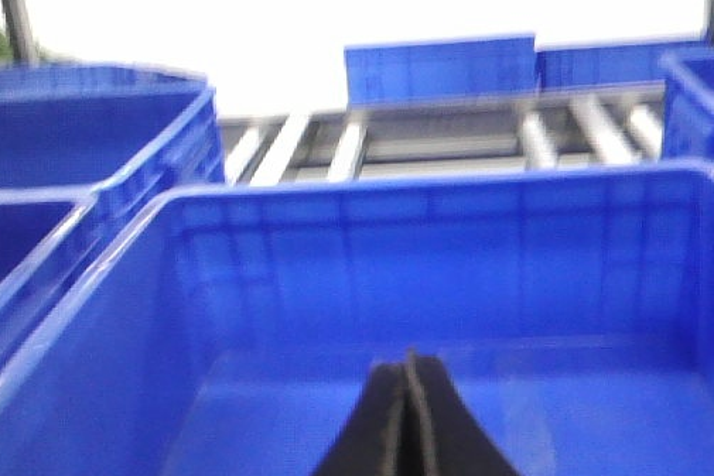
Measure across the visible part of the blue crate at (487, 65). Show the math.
Real span: about 41.7 cm
Opposite edges: (348, 76), (535, 64)
Span in the image = sqrt((535 - 348)^2 + (76 - 64)^2) = 187 px
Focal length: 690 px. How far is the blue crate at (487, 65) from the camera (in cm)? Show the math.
Distance = focal length * real span / span in the image = 690 * 41.7 / 187 = 153.9 cm
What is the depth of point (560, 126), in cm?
119.3
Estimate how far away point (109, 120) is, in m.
0.874
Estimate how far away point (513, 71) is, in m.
1.543
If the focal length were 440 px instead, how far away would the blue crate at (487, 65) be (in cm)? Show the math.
Distance = focal length * real span / span in the image = 440 * 41.7 / 187 = 98.1 cm
